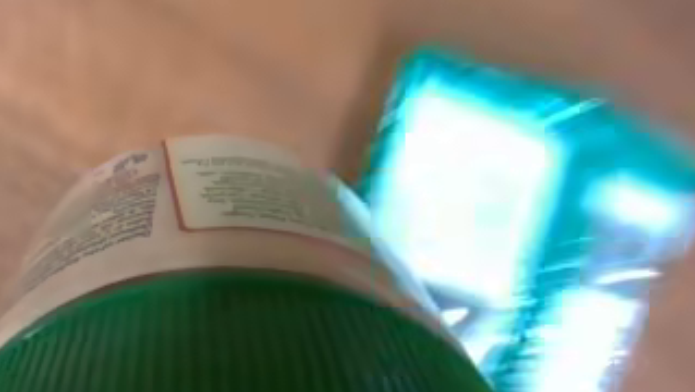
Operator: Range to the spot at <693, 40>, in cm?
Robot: 32.2 cm.
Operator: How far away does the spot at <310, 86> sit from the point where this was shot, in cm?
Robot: 24.4 cm.
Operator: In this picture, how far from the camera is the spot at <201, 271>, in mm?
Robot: 68 mm.
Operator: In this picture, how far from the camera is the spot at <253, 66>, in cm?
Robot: 23.4 cm.
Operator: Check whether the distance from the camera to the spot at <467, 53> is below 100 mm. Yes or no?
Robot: No.
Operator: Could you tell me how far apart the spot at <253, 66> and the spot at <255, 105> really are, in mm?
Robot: 13 mm.
